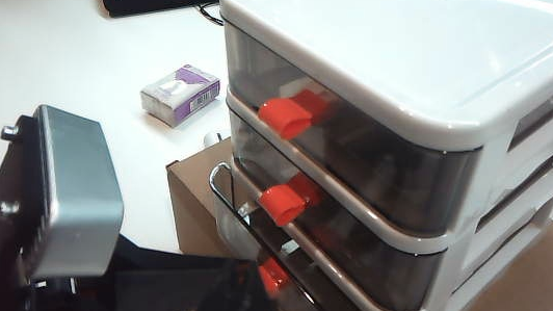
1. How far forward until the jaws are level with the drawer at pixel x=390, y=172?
7 cm.
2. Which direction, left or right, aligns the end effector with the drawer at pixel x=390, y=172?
Right.
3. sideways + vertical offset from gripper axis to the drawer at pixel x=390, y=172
Right 4 cm / down 3 cm.
